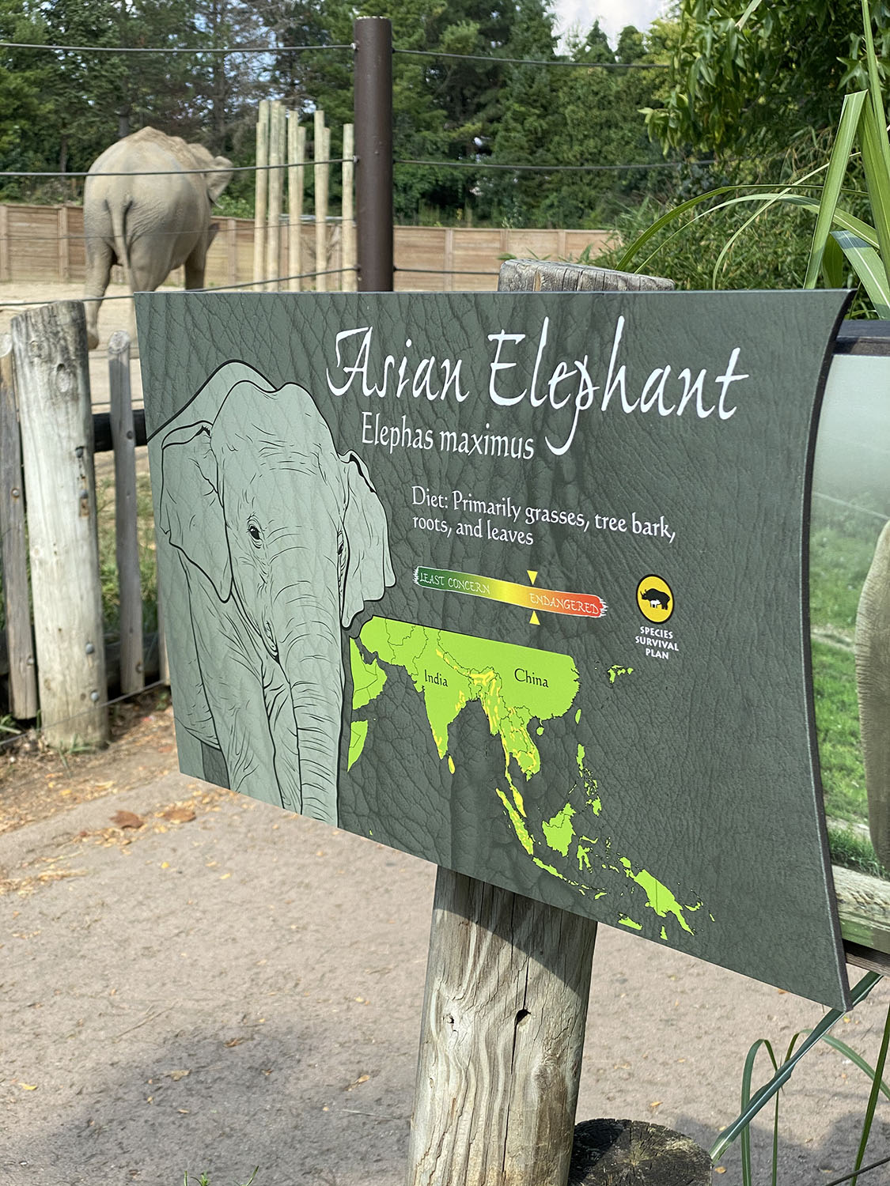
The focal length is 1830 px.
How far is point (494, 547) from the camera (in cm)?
182.1
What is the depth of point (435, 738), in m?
1.896
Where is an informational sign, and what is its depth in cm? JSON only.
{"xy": [512, 588], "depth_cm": 181.2}
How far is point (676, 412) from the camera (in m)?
1.704
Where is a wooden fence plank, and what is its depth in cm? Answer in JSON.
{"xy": [62, 522], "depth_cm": 377.9}
